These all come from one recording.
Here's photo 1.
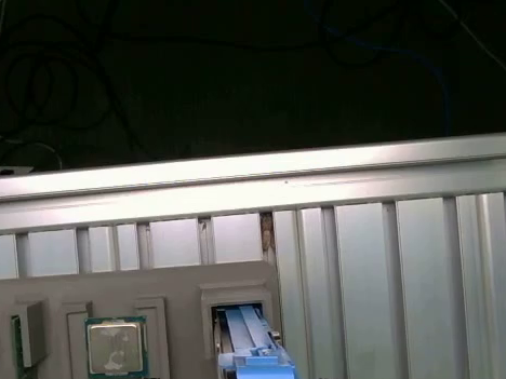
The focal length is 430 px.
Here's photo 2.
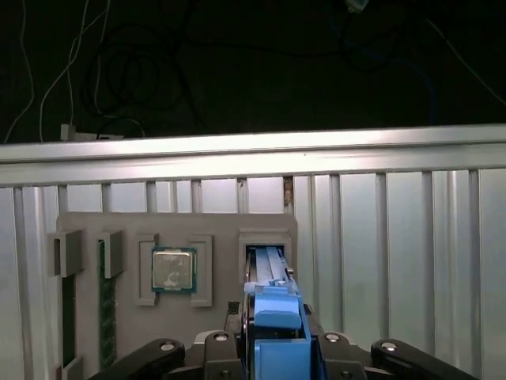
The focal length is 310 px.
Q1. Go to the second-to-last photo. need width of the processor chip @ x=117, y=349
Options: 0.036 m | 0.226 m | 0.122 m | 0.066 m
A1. 0.036 m

